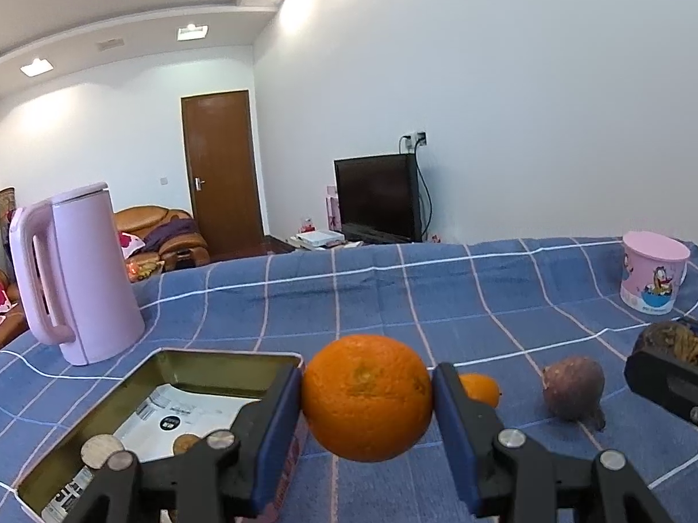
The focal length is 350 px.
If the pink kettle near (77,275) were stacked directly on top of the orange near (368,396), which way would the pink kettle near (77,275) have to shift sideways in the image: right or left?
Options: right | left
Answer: right
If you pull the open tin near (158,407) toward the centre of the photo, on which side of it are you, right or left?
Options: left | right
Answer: right
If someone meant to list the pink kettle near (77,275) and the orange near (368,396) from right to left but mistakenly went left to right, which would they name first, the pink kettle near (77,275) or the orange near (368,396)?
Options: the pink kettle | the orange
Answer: the pink kettle
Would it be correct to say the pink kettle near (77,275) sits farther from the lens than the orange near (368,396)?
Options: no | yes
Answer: yes
